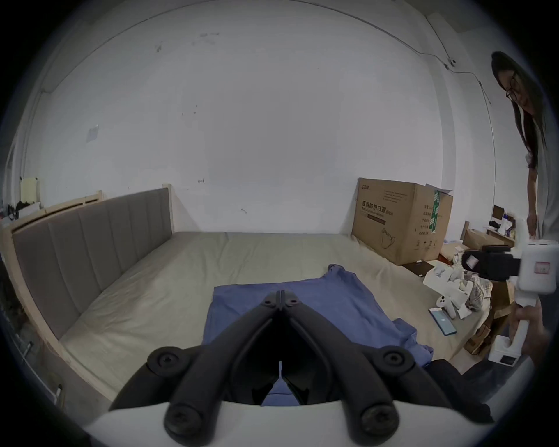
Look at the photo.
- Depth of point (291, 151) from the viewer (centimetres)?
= 114.7
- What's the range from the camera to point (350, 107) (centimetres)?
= 108.4
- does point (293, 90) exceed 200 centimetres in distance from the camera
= No.
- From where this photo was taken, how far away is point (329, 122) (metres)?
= 1.113
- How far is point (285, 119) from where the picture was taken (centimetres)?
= 107.3
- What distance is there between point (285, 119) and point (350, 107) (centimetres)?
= 59.0
